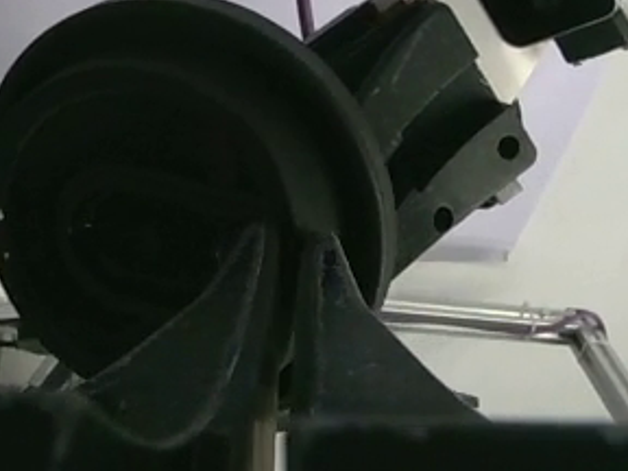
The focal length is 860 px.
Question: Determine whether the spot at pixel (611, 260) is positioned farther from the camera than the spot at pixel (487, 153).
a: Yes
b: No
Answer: a

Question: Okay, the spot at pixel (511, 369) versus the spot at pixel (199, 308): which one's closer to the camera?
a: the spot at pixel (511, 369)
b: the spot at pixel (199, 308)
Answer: b

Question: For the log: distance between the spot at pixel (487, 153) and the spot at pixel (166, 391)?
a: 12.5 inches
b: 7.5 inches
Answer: b

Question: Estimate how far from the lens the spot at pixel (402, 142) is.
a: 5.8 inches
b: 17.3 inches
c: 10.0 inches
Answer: c

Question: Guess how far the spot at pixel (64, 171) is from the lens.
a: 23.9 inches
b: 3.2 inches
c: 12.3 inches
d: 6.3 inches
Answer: d

